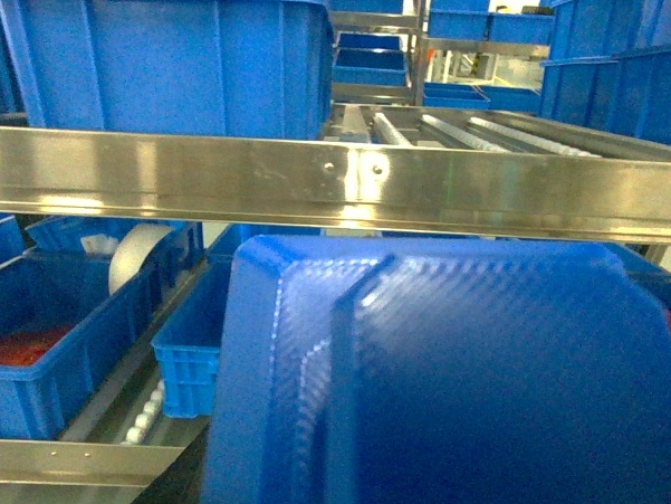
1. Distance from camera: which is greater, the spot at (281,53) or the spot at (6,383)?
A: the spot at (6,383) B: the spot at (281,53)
A
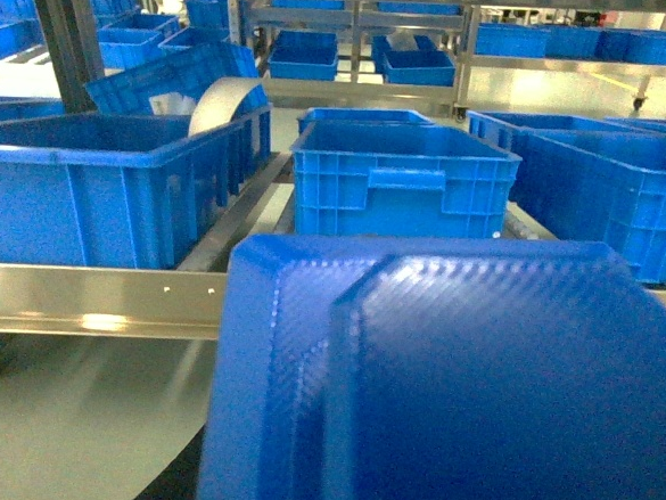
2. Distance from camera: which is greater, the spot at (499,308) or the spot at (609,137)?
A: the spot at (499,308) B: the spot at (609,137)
B
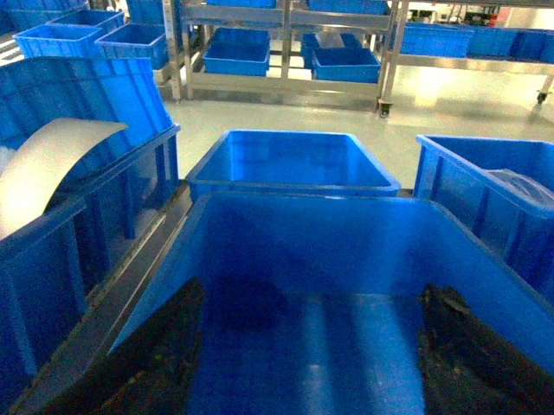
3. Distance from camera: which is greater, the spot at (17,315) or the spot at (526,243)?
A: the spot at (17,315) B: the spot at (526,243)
B
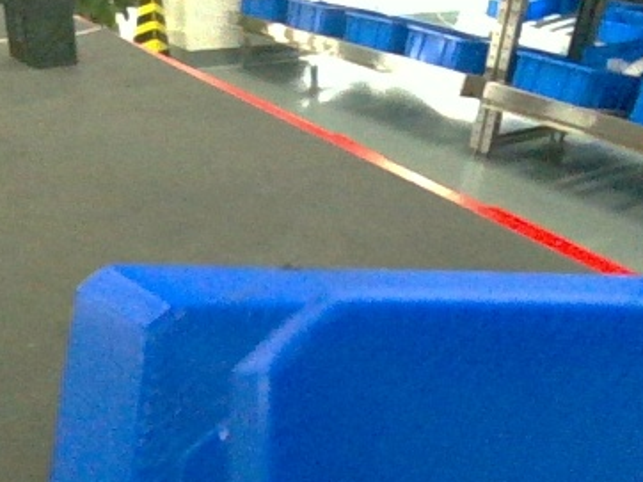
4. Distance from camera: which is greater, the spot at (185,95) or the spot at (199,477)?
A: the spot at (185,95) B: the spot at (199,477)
A
